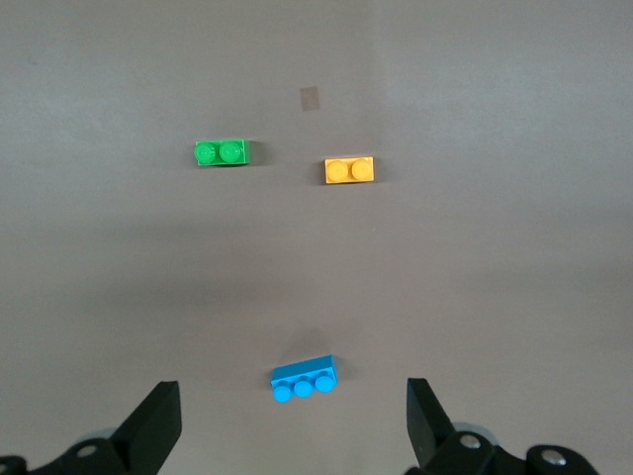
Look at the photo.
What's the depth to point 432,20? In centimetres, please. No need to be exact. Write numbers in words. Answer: forty-nine centimetres
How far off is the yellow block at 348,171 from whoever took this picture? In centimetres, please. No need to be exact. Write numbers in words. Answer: fifty centimetres
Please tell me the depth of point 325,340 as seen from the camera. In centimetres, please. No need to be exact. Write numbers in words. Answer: fifty-nine centimetres
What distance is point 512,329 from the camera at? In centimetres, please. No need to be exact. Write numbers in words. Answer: fifty-eight centimetres
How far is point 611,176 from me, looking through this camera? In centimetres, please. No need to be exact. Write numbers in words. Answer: fifty-three centimetres
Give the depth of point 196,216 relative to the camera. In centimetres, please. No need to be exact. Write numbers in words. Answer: fifty-five centimetres
